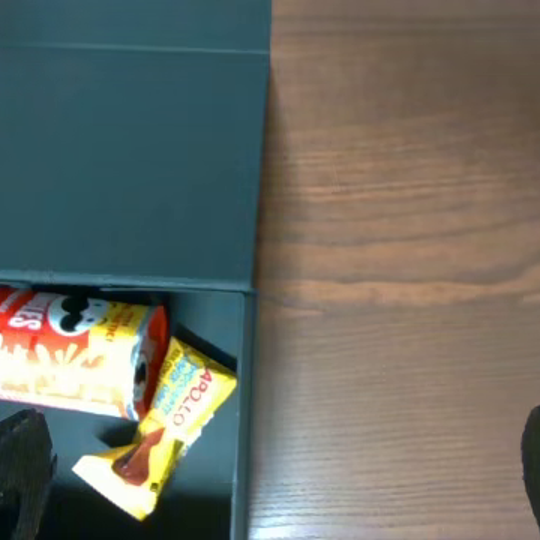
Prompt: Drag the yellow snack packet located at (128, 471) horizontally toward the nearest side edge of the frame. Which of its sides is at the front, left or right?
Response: left

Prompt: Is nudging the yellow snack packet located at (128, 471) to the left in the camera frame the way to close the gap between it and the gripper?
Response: no

